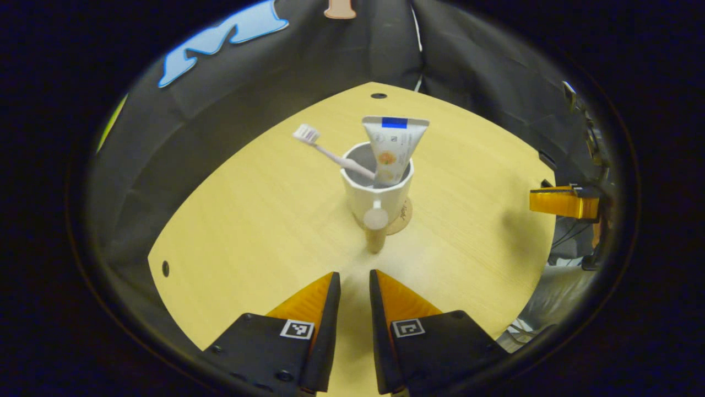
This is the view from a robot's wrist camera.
Is it the case that pixel 413,263 is closer to the camera than pixel 305,180?

yep

Tell me the distance from the camera to pixel 221,165. Give it in centimeters.

~43.0 cm

what depth is pixel 237,258 at
Give it in centimeters.

~30.8 cm

For my depth test, please say which of pixel 291,211 and pixel 482,123 is the farther object.

pixel 482,123

If I'm looking through this camera, how far away is pixel 221,102, in centimeters?

~30.6 cm

Give me the direct distance from pixel 413,263 to pixel 482,123. Give it in centimeters.

~60.2 cm

